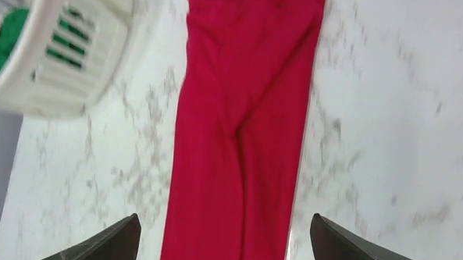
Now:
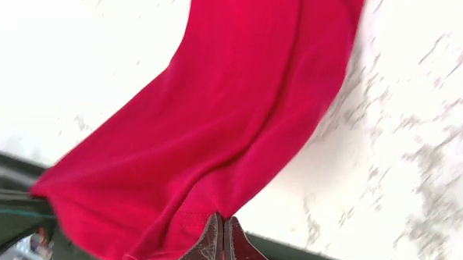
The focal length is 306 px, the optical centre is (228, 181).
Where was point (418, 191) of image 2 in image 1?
out of view
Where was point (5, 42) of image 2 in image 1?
[37, 232]
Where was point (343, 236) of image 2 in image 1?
out of view
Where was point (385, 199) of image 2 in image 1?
out of view
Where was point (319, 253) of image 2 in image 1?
out of view
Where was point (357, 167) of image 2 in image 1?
out of view
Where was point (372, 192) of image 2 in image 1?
out of view
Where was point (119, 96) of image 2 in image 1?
out of view
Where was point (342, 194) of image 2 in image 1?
out of view
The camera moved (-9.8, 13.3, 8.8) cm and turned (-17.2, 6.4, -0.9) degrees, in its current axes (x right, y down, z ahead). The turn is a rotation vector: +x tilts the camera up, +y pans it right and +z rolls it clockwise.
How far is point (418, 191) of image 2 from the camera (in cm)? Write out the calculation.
In image 1: out of view, so can't triangulate
Estimated depth ≈ 26.8 cm
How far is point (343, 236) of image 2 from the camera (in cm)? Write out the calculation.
In image 1: out of view, so can't triangulate
Estimated depth ≈ 29.7 cm
